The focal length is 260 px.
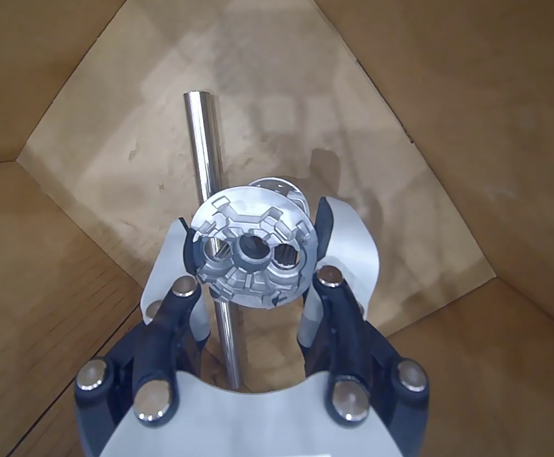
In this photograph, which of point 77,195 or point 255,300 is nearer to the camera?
point 255,300

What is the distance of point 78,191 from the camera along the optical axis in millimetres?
189

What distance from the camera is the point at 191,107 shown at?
14.8cm

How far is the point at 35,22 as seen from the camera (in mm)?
103

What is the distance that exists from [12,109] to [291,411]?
0.21m

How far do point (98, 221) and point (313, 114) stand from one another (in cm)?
17.8

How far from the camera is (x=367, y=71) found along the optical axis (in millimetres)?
148

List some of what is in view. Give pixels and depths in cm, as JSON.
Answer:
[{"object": "steel rod", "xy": [203, 149], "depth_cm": 15.8}]

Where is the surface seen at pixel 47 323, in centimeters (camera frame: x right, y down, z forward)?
(-13.3, 5.6, 14.8)

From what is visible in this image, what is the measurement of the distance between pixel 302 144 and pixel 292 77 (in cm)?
4.1

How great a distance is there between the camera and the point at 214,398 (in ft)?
0.23

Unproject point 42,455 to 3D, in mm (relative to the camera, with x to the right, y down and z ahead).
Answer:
(-108, 106, 117)

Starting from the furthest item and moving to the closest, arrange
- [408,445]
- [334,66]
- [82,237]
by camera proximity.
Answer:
[82,237] > [334,66] > [408,445]

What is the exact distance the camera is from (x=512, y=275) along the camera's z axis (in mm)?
169

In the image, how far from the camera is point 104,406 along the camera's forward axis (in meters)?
0.07

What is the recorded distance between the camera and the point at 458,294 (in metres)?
0.20

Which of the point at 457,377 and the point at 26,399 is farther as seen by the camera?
the point at 457,377

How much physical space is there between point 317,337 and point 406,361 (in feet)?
0.08
